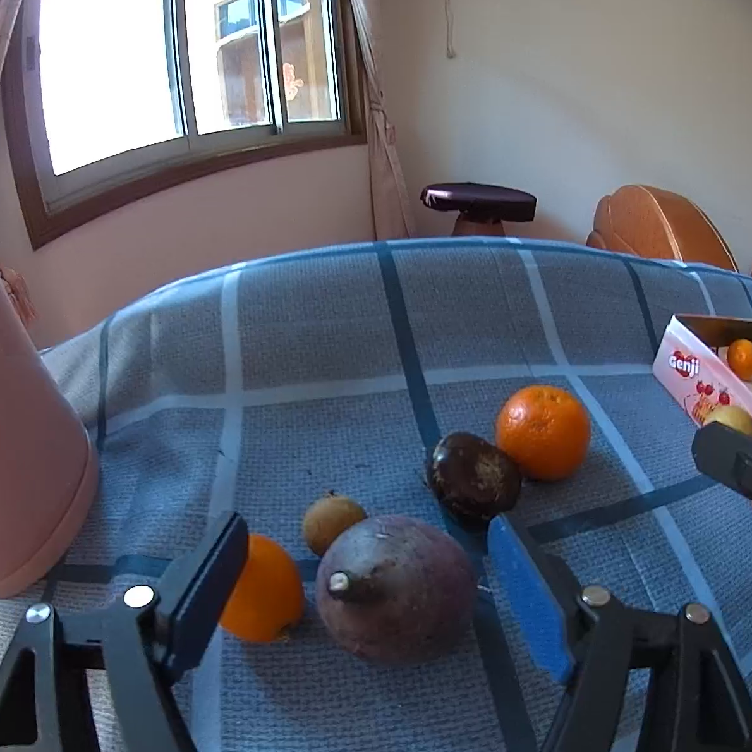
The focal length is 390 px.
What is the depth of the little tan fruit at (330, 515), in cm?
15.5
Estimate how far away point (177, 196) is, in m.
0.91
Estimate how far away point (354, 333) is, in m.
0.23
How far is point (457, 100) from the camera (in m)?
1.68
